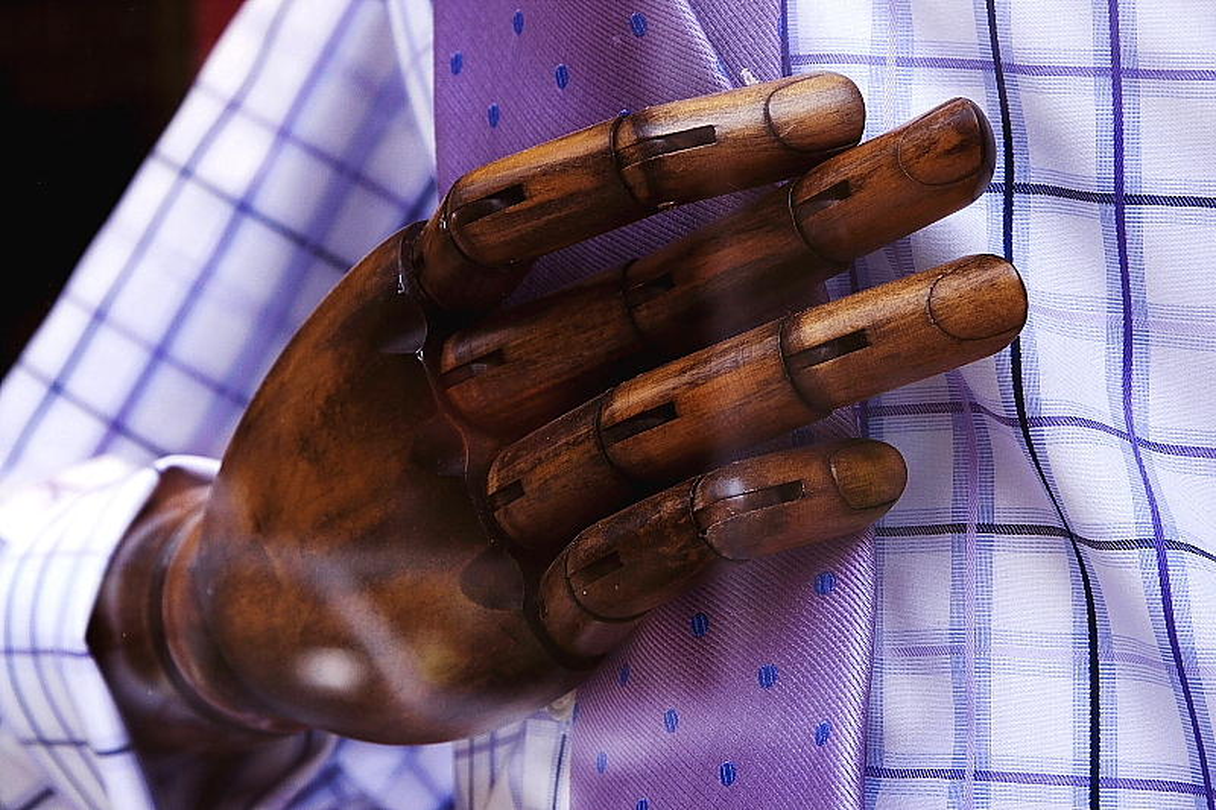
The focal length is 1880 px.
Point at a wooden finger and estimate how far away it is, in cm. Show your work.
Location: (718, 277)
Endpoints: (453, 405), (991, 140)
Apparent size = sqrt((991 - 453)^2 + (405 - 140)^2) = 600 px
True size ≈ 11.0 cm
Distance from the camera = focal length * true size / apparent size = 1880 * 11.0 / 600 = 34.5 cm
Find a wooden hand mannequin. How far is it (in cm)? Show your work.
Location: (547, 432)
Endpoints: (122, 705), (988, 136)
Apparent size = sqrt((988 - 122)^2 + (705 - 136)^2) = 1036 px
True size ≈ 20.0 cm
Distance from the camera = focal length * true size / apparent size = 1880 * 20.0 / 1036 = 36.3 cm
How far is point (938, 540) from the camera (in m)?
0.379
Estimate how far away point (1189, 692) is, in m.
0.381
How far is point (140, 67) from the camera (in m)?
0.409
